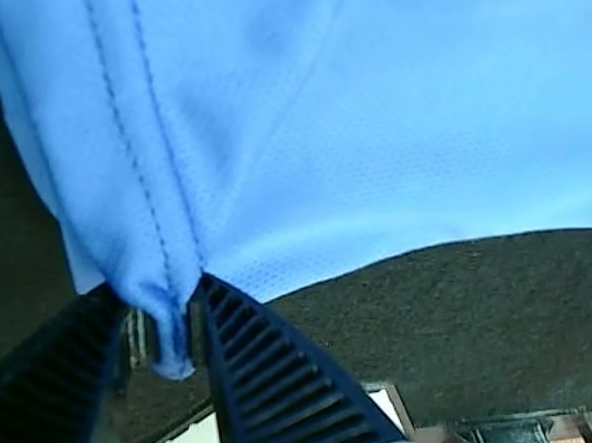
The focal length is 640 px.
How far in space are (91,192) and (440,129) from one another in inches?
3.10

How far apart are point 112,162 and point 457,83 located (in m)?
0.08

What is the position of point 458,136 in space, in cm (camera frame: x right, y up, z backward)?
(3.7, 2.0, -15.2)

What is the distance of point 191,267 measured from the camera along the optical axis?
12.6cm

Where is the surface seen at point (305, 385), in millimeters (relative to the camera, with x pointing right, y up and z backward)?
(1, -24, -97)

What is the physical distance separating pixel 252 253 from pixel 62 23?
6.6 centimetres

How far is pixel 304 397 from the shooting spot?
0.10 m

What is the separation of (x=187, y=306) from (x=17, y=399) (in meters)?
0.04

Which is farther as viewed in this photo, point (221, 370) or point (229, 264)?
point (229, 264)

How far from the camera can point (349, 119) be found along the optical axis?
0.14 meters

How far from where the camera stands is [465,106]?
148 millimetres

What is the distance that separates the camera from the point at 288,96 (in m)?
0.13

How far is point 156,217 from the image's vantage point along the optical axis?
121mm

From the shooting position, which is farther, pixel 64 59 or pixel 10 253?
pixel 10 253

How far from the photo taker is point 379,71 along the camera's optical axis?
13.5 centimetres

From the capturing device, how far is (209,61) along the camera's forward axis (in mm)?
116

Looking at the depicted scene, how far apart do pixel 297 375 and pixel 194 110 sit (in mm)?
53

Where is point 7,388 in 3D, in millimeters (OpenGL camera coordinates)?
(-41, -24, -89)

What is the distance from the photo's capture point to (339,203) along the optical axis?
0.491 feet

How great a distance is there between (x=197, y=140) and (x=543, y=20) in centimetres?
8.0
